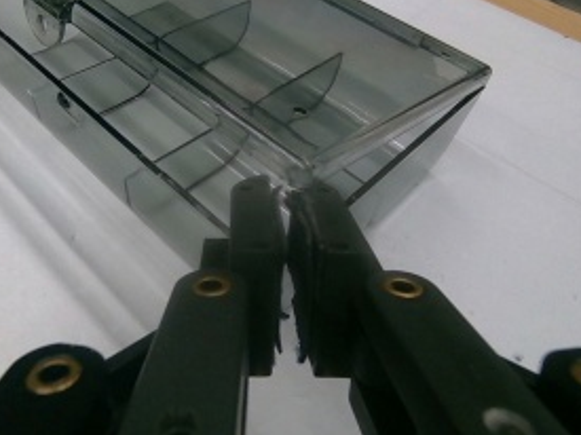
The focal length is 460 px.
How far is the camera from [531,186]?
0.708 feet

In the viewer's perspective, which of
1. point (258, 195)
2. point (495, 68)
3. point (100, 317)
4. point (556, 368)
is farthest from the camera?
point (495, 68)

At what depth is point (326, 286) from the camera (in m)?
0.077

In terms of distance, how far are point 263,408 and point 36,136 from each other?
0.142m

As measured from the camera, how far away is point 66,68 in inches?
8.06

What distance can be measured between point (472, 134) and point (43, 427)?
0.227 m

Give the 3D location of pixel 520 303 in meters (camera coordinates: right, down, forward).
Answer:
(0.082, 0.031, 0.175)

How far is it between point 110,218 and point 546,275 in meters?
0.166

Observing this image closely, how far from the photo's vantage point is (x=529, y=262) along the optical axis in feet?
0.617

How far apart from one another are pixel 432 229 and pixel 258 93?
0.100 metres

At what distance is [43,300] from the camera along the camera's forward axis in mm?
141

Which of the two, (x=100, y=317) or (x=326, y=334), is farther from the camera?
(x=100, y=317)

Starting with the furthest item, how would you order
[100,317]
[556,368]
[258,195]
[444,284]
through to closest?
[444,284] > [100,317] > [258,195] > [556,368]

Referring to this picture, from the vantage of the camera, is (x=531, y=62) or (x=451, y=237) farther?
(x=531, y=62)

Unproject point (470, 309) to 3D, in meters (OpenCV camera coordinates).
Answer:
(0.062, 0.032, 0.169)

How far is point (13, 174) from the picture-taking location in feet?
0.553

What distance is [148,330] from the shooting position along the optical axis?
0.142 meters

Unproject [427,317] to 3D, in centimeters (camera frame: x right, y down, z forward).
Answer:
(1.9, 1.4, 6.6)

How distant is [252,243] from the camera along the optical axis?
0.079 metres

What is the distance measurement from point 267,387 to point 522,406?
3.79 inches

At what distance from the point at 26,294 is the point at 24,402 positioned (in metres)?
0.105

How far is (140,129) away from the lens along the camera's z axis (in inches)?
7.53

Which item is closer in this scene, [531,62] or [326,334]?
[326,334]
